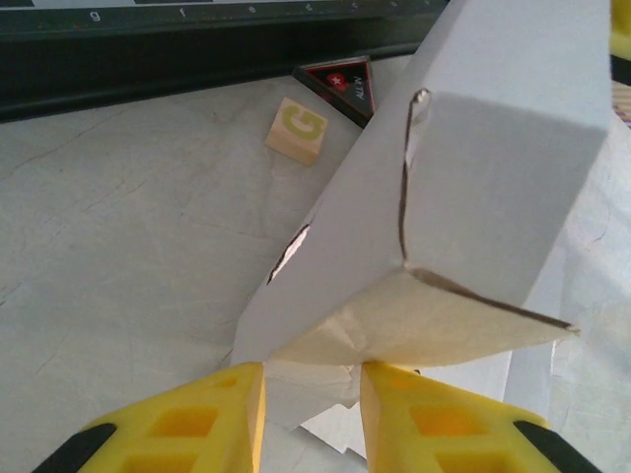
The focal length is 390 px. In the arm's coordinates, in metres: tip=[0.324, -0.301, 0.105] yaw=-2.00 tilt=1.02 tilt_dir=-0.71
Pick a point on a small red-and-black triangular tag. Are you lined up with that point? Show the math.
Small red-and-black triangular tag: at (342, 83)
Going straight down, the gripper lands at: (229, 412)
Error right in the image ≈ 0.053 m
Error up in the image ≈ 0.206 m
Image right, in the arm's axes = (cos(yaw), sin(yaw)) = (cos(-2.00), sin(-2.00)) = (-0.416, -0.909)
Image up, in the arm's axes = (-sin(yaw), cos(yaw)) = (0.909, -0.416)
Move = error right × image right + error up × image up = 0.053 × (-0.416, -0.909) + 0.206 × (0.909, -0.416) = (0.165, -0.134) m
Target = tip + move = (0.324, -0.301) + (0.165, -0.134) = (0.489, -0.435) m
Length of the move = √(0.165² + (-0.134)²) = 0.213 m
Lined up (within 0.02 m)? 0.213 ≥ 0.02, so no
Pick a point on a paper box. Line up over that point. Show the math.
Paper box: at (428, 236)
Going straight down, the gripper lands at: (229, 412)
Error right in the image ≈ -0.005 m, after correcting for the viewing angle (in raw pixels, the point is right of the landing spot)
Error up in the image ≈ 0.013 m
Image right, in the arm's axes = (cos(yaw), sin(yaw)) = (cos(-2.00), sin(-2.00)) = (-0.416, -0.909)
Image up, in the arm's axes = (-sin(yaw), cos(yaw)) = (0.909, -0.416)
Move = error right × image right + error up × image up = -0.005 × (-0.416, -0.909) + 0.013 × (0.909, -0.416) = (0.014, -0.001) m
Target = tip + move = (0.324, -0.301) + (0.014, -0.001) = (0.338, -0.302) m
Length of the move = √(0.014² + (-0.001)²) = 0.014 m
Lined up to begin with (within 0.02 m)? 0.014 < 0.02, so yes
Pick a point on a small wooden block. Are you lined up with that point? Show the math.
Small wooden block: at (297, 133)
Going straight down, the gripper lands at: (229, 412)
Error right in the image ≈ 0.020 m
Error up in the image ≈ 0.144 m
Image right, in the arm's axes = (cos(yaw), sin(yaw)) = (cos(-2.00), sin(-2.00)) = (-0.416, -0.909)
Image up, in the arm's axes = (-sin(yaw), cos(yaw)) = (0.909, -0.416)
Move = error right × image right + error up × image up = 0.020 × (-0.416, -0.909) + 0.144 × (0.909, -0.416) = (0.123, -0.078) m
Target = tip + move = (0.324, -0.301) + (0.123, -0.078) = (0.447, -0.379) m
Length of the move = √(0.123² + (-0.078)²) = 0.146 m
Lined up (within 0.02 m)? 0.146 ≥ 0.02, so no
